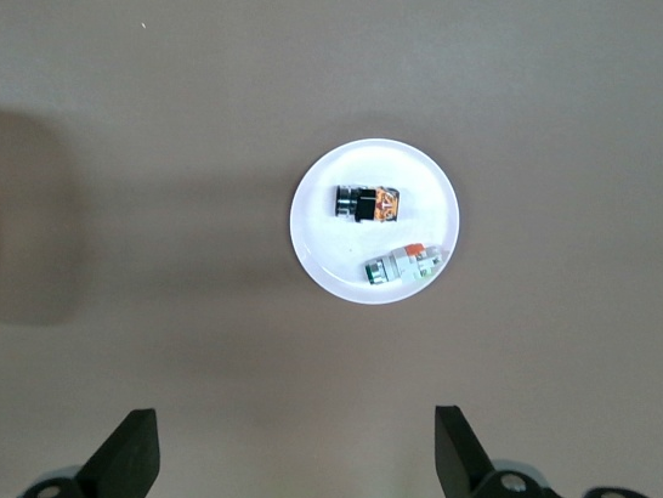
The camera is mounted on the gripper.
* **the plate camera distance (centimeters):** 51.2
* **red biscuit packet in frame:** no
